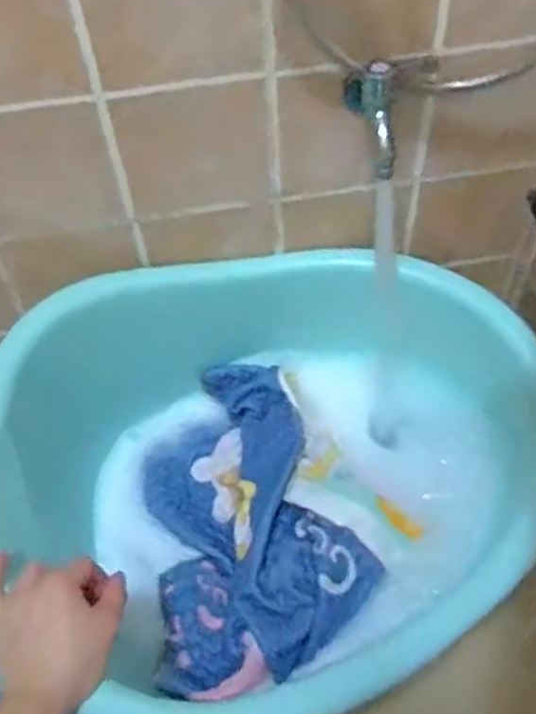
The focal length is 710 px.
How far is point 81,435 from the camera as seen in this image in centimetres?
84.4

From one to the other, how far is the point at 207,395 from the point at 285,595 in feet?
0.947

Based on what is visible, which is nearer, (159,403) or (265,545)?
(265,545)

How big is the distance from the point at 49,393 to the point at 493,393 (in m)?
0.486

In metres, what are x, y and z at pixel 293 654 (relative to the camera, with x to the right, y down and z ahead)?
(0.025, 0.291, 0.725)

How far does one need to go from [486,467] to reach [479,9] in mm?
475

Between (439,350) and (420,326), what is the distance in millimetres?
35

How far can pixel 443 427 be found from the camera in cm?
85.5

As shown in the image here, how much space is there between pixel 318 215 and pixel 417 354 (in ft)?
0.662

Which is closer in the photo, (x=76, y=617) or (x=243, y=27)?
(x=76, y=617)

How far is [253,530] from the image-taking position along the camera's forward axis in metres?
0.777

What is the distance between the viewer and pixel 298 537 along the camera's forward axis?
2.473ft

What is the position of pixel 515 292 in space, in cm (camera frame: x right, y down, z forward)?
(29.3, -7.7, 84.3)

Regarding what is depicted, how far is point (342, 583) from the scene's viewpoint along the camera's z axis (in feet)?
2.399

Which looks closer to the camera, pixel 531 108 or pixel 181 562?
pixel 531 108

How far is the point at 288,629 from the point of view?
0.727 metres

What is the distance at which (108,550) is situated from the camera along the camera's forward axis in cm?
84.4

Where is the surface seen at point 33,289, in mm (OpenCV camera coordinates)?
(-268, -78, 811)

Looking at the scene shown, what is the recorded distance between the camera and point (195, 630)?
77.8 cm

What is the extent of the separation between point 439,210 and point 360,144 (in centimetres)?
18.5

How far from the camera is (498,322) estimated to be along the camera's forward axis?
773mm

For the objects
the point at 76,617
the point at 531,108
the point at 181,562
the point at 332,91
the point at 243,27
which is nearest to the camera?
the point at 76,617

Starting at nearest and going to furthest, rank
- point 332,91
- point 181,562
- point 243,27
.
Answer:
point 243,27 → point 332,91 → point 181,562
